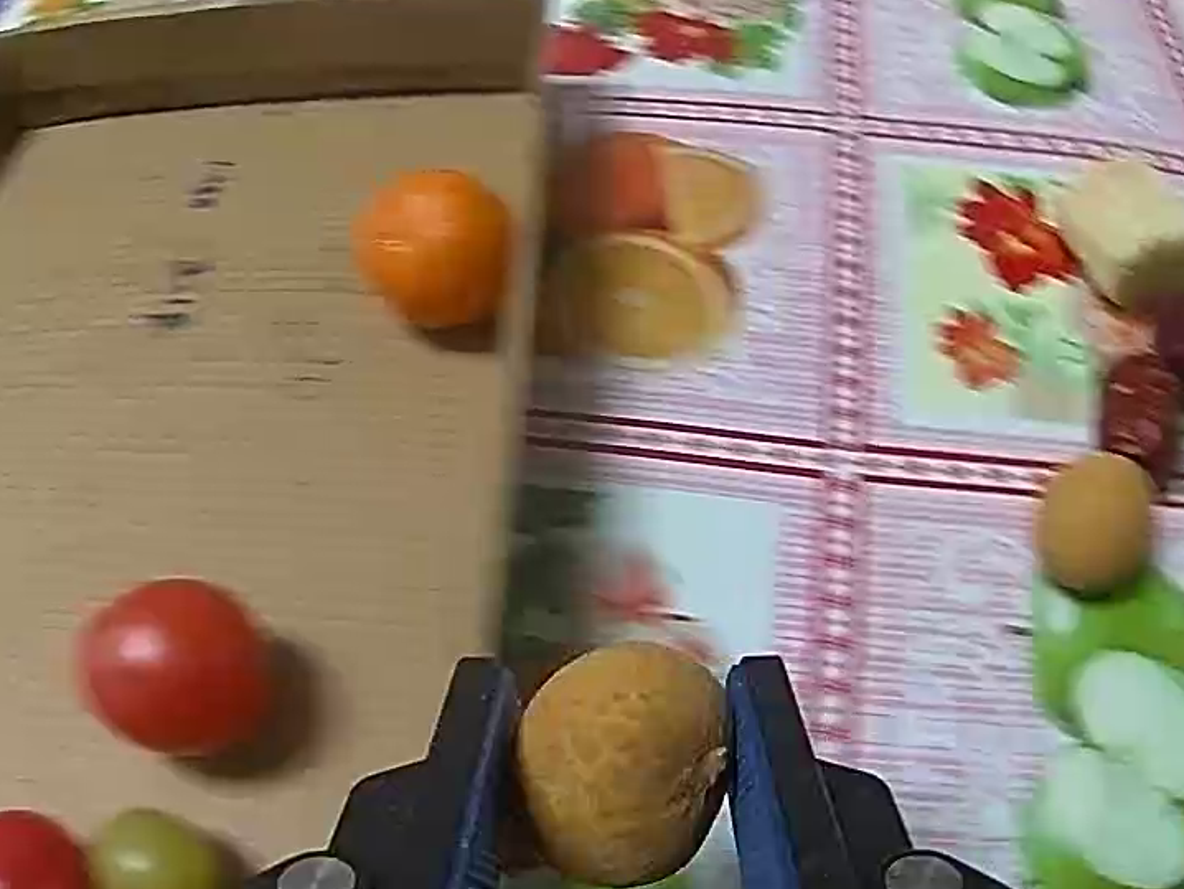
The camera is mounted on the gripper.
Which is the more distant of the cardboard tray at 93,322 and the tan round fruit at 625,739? the cardboard tray
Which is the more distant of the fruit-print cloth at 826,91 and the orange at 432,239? the fruit-print cloth
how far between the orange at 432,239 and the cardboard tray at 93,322 4 in
